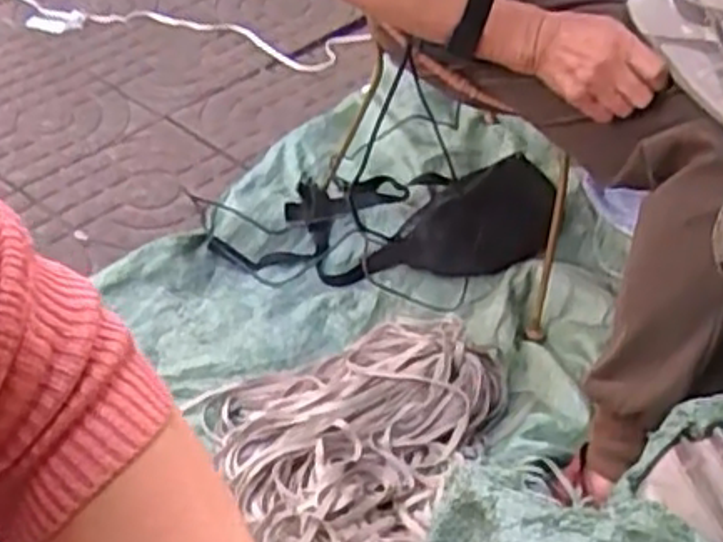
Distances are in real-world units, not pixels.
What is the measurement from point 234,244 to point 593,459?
1.734 feet

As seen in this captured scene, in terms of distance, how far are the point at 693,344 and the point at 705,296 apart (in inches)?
1.75

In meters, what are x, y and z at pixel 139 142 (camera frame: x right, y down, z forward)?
(-0.308, -0.179, 1.336)

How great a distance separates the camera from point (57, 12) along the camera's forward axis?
1.539 m

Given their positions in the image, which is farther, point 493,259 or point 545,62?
point 493,259

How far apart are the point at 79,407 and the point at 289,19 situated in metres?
1.394

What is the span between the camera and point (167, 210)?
125.5cm

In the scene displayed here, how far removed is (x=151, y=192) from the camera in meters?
1.273

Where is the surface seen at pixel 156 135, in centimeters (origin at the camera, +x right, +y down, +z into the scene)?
(-28.7, -19.0, 134.5)

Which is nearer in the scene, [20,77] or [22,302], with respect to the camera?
[22,302]

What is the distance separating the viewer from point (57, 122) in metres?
1.383

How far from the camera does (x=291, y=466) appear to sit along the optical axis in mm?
947

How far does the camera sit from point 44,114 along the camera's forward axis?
1.399m

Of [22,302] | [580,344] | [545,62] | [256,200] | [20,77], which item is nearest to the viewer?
[22,302]

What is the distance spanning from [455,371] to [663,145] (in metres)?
0.333

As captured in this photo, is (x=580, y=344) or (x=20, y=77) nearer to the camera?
(x=580, y=344)

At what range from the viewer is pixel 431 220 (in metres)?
1.197

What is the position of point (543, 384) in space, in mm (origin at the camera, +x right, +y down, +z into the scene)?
(197, 123, 1046)

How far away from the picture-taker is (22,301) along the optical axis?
11.96 inches

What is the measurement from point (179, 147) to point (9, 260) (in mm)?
1062

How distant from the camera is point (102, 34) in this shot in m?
1.515

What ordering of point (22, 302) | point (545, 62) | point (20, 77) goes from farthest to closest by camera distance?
1. point (20, 77)
2. point (545, 62)
3. point (22, 302)

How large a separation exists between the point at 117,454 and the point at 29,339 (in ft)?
0.159
